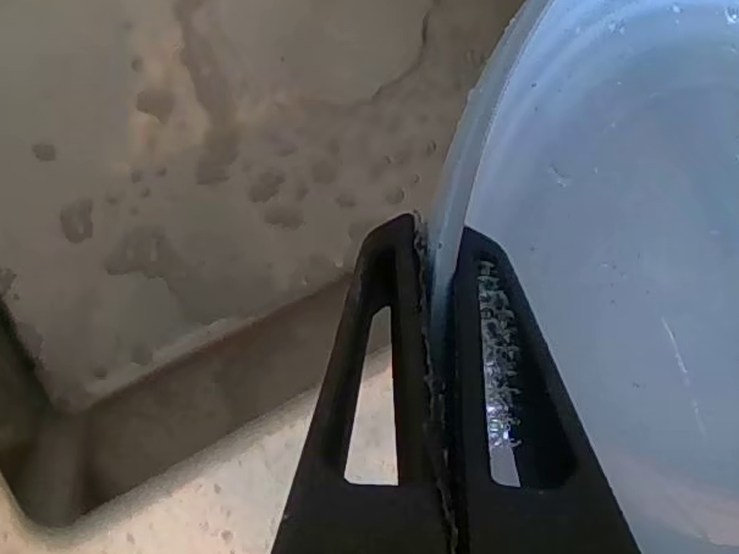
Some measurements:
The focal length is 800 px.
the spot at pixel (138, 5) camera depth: 50 cm
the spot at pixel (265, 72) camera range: 53 cm
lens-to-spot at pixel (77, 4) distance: 49 cm
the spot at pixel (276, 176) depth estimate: 52 cm
